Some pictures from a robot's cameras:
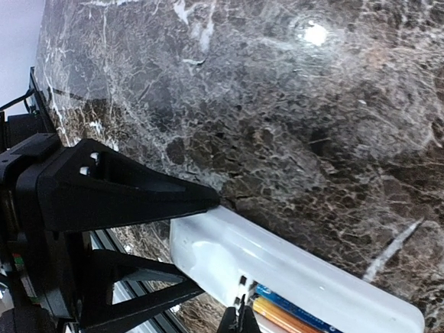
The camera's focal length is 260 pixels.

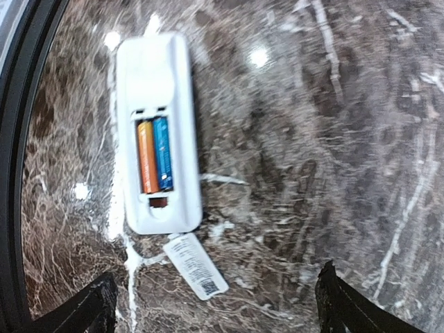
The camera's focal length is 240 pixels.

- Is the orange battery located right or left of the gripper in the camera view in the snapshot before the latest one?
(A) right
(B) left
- A
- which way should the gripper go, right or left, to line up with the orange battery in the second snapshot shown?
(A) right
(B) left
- B
